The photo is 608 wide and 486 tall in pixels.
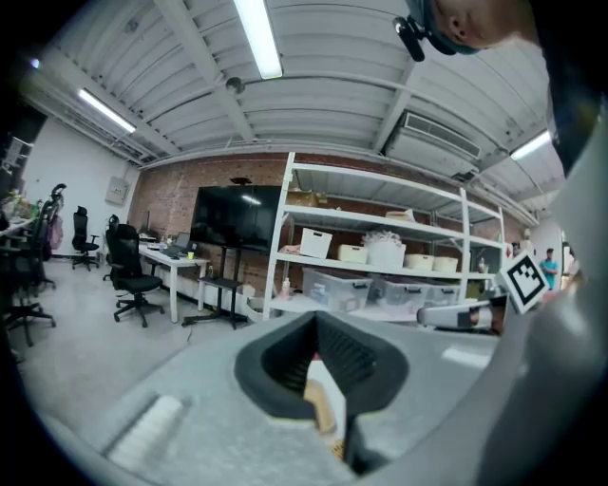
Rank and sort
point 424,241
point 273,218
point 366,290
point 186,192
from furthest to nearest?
point 186,192
point 424,241
point 273,218
point 366,290

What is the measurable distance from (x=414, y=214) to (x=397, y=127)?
1.181 metres

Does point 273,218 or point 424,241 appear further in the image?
point 424,241

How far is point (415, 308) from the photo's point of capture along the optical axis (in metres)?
1.075

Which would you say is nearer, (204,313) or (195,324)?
(195,324)

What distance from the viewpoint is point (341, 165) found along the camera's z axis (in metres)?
1.887

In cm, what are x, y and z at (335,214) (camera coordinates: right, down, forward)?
(20.4, -22.8, 116.6)

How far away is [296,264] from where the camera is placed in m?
1.761

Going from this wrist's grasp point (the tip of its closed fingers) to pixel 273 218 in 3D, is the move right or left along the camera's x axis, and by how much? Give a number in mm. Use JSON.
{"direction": "left", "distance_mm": 383}

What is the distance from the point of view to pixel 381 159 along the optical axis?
1.771 metres

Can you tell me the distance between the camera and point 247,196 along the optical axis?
1.424m

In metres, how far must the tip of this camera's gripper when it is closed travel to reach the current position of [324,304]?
1.195

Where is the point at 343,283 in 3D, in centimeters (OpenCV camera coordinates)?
(24.2, 31.3, 104.1)

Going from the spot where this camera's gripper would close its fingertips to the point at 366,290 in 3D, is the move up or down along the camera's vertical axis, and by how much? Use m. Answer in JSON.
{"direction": "down", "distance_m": 0.384}

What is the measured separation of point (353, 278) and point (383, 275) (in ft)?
1.494

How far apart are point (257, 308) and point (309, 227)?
3.985 ft

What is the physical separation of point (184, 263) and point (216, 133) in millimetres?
2245

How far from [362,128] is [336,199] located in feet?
3.739

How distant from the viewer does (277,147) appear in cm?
184.6

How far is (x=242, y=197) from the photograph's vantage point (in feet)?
4.687

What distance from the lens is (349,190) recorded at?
160.7cm

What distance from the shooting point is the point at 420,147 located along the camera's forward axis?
1.384 meters

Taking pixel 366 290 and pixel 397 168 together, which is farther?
pixel 397 168

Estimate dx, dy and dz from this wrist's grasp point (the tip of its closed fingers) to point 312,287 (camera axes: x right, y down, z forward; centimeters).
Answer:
(0.2, 38.5, 123.6)

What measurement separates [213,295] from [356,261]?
1956 millimetres

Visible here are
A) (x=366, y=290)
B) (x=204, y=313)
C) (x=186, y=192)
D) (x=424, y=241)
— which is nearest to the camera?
(x=366, y=290)

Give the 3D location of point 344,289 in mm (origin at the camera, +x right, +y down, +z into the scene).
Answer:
(260, 379, 1078)
